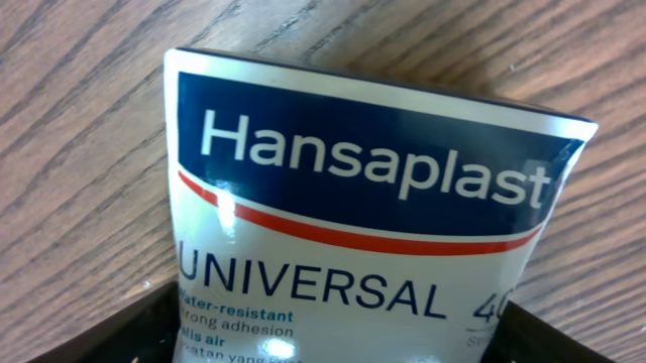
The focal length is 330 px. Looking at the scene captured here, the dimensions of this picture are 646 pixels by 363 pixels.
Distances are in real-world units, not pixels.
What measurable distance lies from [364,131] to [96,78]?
0.275 ft

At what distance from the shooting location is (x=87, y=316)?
0.119m

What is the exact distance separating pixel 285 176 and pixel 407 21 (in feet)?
0.193

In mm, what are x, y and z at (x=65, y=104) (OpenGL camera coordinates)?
(-75, 22, -96)

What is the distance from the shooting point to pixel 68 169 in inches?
4.01

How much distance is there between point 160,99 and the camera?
95 millimetres

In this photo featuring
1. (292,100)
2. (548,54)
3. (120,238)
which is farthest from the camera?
(120,238)

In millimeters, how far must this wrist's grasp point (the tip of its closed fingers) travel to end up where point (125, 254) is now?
69

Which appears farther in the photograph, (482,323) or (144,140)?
(144,140)

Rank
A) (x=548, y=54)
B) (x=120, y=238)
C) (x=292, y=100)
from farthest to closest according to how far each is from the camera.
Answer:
(x=120, y=238), (x=548, y=54), (x=292, y=100)

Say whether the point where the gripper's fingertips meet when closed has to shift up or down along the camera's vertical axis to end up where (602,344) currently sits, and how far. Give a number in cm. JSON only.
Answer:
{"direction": "down", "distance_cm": 2.5}

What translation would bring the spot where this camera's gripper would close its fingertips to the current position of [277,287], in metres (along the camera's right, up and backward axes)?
(-0.008, 0.014, 0.031)

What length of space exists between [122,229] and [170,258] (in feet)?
0.059

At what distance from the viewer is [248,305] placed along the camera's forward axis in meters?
0.064

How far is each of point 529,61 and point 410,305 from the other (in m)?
0.074

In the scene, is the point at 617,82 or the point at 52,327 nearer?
the point at 617,82

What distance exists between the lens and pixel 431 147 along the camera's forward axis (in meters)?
0.056

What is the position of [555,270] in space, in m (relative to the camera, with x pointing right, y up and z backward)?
(0.080, -0.031, -0.110)

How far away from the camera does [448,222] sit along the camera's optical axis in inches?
2.37

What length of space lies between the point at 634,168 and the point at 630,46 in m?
0.036

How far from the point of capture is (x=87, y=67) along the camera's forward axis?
92 mm

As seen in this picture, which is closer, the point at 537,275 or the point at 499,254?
the point at 499,254

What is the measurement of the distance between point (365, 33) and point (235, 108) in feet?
0.166

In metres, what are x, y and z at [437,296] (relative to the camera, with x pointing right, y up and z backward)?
(0.023, -0.023, -0.064)

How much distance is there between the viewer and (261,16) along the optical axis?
0.087 metres

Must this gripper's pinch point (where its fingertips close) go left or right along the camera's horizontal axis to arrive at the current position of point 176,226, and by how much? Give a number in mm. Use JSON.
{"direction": "left", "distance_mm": 28}

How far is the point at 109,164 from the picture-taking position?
0.101 metres
